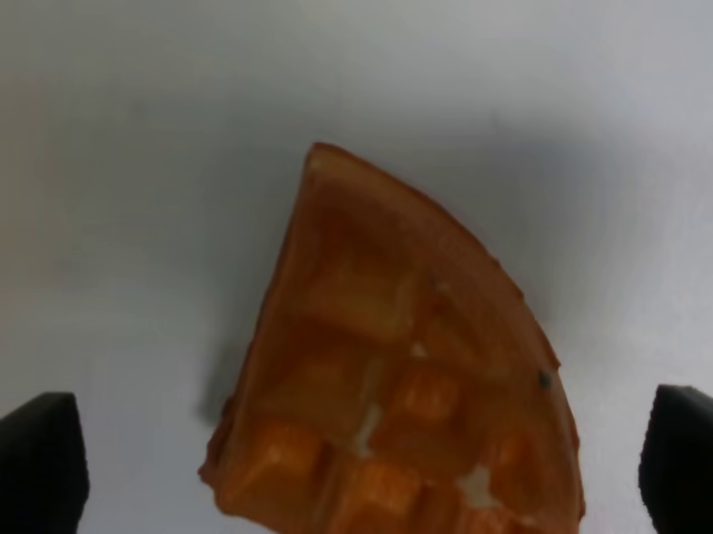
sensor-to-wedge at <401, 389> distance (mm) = 128
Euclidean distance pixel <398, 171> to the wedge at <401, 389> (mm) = 54
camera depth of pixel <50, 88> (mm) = 162
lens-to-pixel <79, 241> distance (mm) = 167
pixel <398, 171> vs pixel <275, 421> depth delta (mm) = 23
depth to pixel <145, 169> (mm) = 163
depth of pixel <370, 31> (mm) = 152
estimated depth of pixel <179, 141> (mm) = 161
